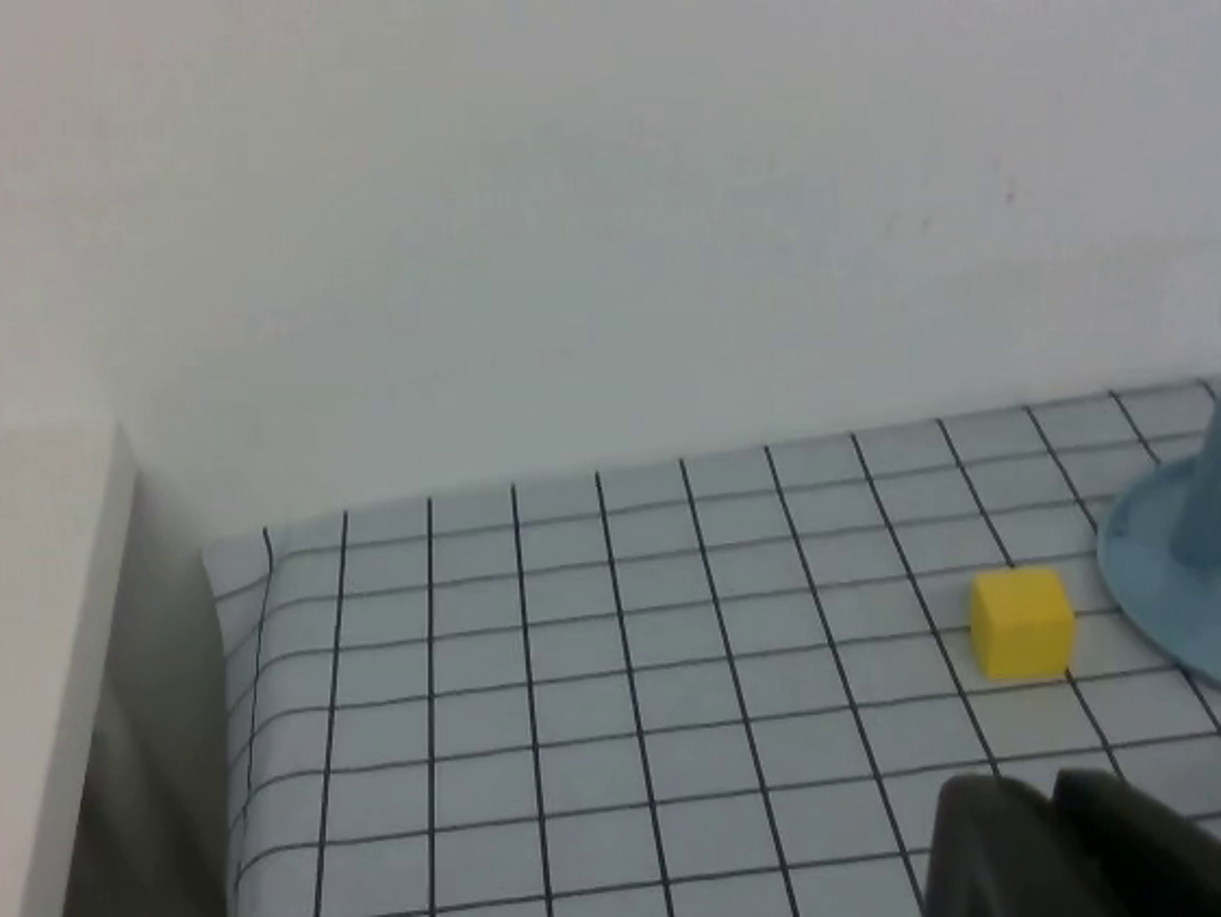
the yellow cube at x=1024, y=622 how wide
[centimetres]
about 4.6 cm
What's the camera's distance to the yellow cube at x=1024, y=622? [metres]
about 0.597 m
